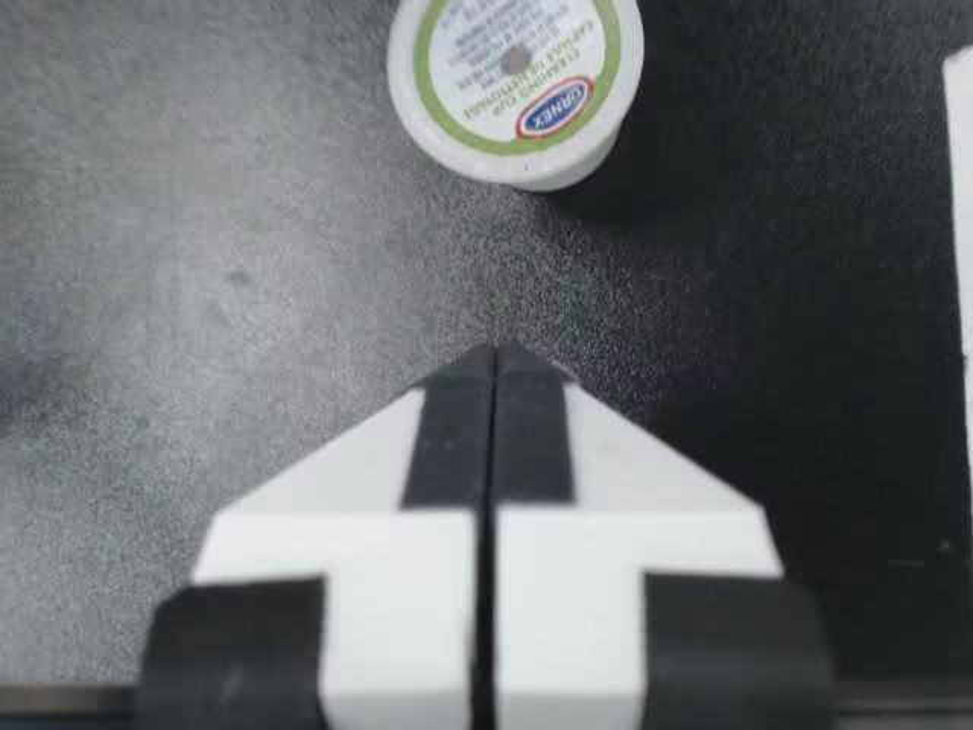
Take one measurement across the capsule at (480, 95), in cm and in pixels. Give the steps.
Real span ~ 5.0 cm
Endpoints: (391, 95), (634, 95)
Apparent span = 634 - 391 = 243 px
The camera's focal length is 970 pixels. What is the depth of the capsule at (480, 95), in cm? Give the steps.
Distance from the camera = focal length * real span / apparent span = 970 * 5.0 / 243 = 20.0 cm
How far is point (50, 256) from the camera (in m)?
0.247
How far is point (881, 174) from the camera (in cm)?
21.2
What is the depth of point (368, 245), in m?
0.231
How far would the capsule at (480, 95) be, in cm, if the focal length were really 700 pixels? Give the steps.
Distance from the camera = focal length * real span / apparent span = 700 * 5.0 / 243 = 14.4 cm
